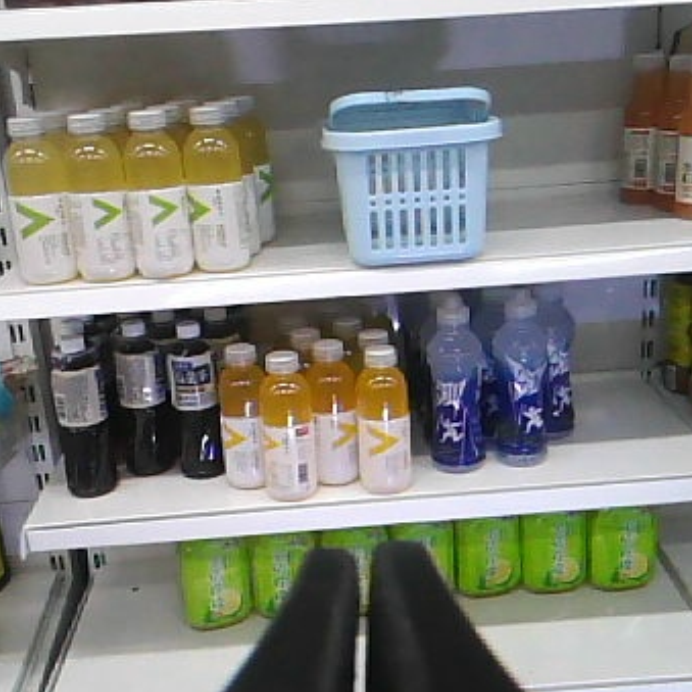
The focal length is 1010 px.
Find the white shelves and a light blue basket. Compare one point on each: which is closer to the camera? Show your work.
White shelves: pixel (595, 656), depth ≈ 135.5 cm
Light blue basket: pixel (413, 199), depth ≈ 111.8 cm
Depths: 111.8 < 135.5
Answer: light blue basket
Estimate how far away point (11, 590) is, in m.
1.565
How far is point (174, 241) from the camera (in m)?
1.139
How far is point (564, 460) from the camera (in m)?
1.338
